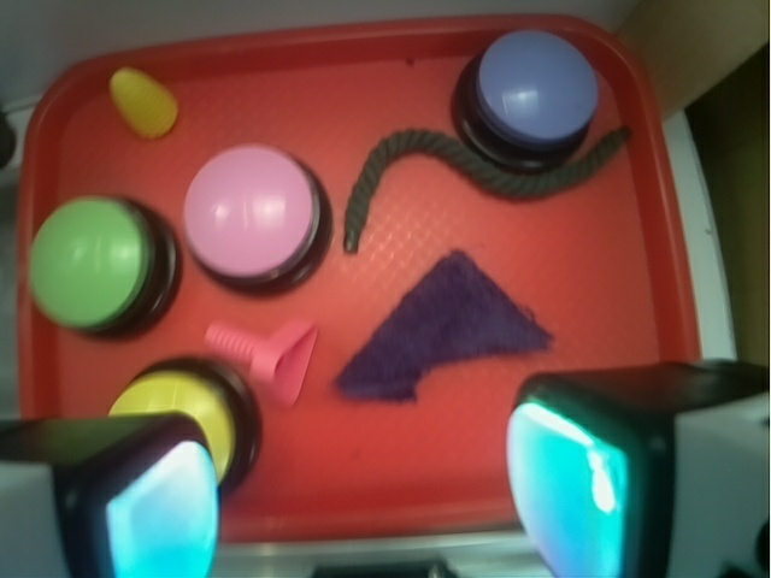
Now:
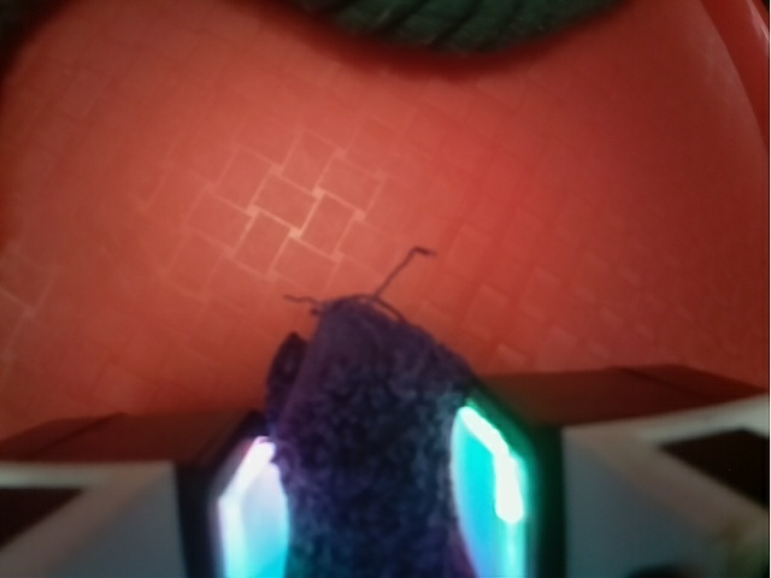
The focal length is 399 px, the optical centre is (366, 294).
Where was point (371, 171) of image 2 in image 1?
[481, 228]
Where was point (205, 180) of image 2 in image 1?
[434, 221]
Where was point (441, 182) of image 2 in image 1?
[502, 235]
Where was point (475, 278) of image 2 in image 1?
[507, 266]
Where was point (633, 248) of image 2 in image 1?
[564, 269]
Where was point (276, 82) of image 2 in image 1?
[459, 197]
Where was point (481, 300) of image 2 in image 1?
[508, 273]
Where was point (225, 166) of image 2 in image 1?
[440, 219]
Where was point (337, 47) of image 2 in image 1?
[478, 189]
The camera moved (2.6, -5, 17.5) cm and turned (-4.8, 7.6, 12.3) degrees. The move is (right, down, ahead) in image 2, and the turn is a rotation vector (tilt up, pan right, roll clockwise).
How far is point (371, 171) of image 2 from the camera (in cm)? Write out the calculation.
In image 1: (481, 228)
Lens distortion: small
Without the rotation = (481, 228) rotated by (4.8, -7.6, -12.3) degrees = (408, 178)
Parallax in x = 408 - 371 = 37 px
Pixels from centre = 408 - 366 = 42 px
Depth = (focal length * move right - pixels from centre * move ahead) / parallax = (399 * 2.6 - 42 * 17.5) / 37 = (1037.4 - 735) / 37 = 302.4 / 37 = 8.2 cm
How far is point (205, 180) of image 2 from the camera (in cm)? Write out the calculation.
In image 1: (434, 221)
Lens distortion: small
Without the rotation = (434, 221) rotated by (4.8, -7.6, -12.3) degrees = (361, 180)
Parallax in x = 361 - 205 = 156 px
Pixels from centre = 361 - 366 = -5 px
Depth = (focal length * move right - pixels from centre * move ahead) / parallax = (399 * 2.6 - (-5) * 17.5) / 156 = (1037.4 - (-87.5)) / 156 = 1124.9 / 156 = 7.2 cm
